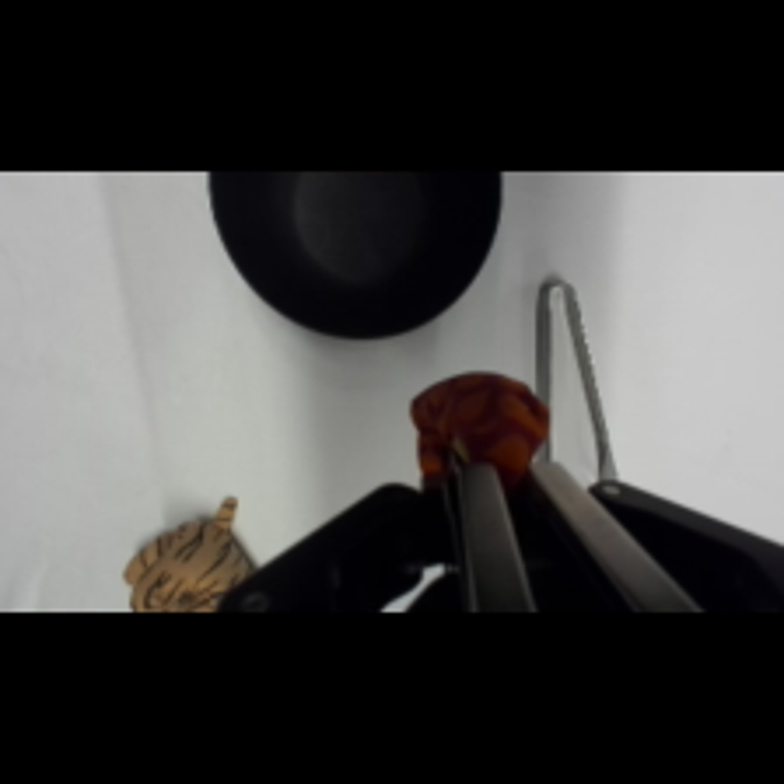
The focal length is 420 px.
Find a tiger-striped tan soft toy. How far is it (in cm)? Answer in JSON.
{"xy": [190, 568], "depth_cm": 31.0}
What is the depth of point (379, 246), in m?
0.316
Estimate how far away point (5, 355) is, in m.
0.320
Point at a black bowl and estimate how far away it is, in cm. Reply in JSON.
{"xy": [344, 253], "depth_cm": 31.6}
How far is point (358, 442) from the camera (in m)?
0.357
